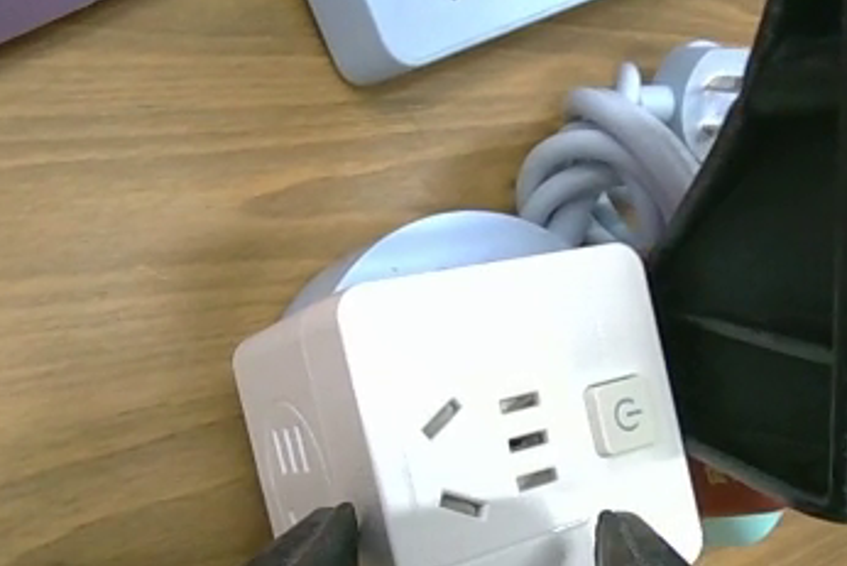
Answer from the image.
Q1. Is the plug @ (x=485, y=403) less than 4 centimetres from where the fingers end? Write 1 for yes and 0 for no.
A1. 1

